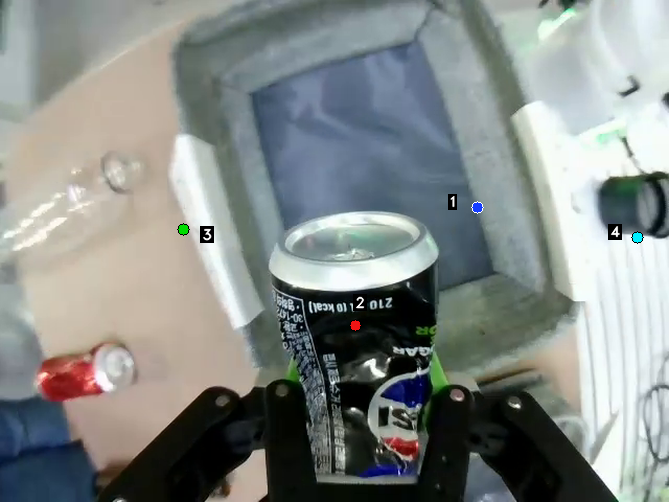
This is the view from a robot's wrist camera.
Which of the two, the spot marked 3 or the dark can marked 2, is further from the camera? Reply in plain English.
Checking the spot marked 3 against the dark can marked 2, the farther from the camera turns out to be the spot marked 3.
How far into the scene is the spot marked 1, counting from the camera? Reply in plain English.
Looking through the camera, the spot marked 1 is about 32.4 centimeters away.
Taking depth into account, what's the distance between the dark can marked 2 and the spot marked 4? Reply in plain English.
The dark can marked 2 and the spot marked 4 are 41.9 centimeters apart.
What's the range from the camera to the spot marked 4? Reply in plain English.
The depth of the spot marked 4 is 32.9 centimeters.
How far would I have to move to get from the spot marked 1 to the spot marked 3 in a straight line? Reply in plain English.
The estimated distance from the spot marked 3 to the spot marked 1 is 26.5 centimeters.
